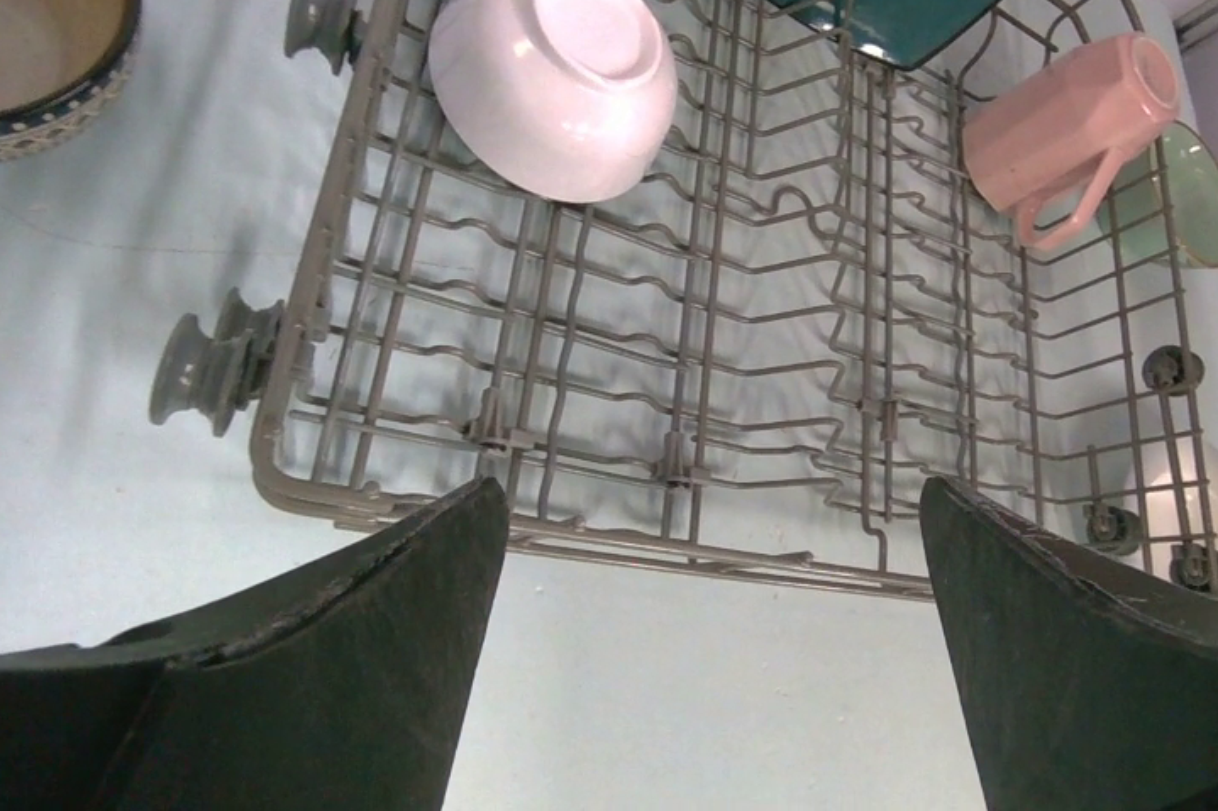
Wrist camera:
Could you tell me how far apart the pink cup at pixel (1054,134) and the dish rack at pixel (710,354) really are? 27.0cm
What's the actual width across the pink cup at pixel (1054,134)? 8.3cm
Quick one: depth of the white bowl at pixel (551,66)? 28.6cm
